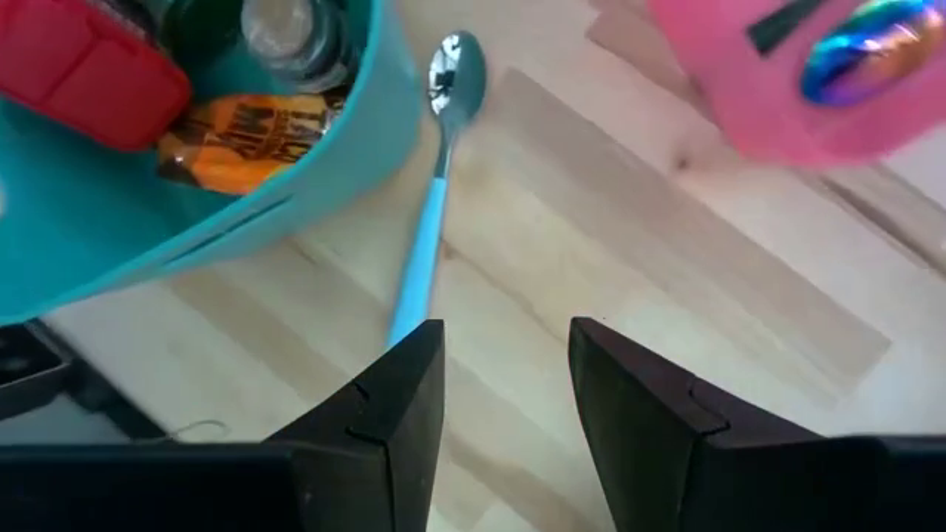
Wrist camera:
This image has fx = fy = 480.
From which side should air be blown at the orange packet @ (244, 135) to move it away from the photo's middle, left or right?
right
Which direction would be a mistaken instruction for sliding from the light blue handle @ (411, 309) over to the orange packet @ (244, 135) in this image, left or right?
right
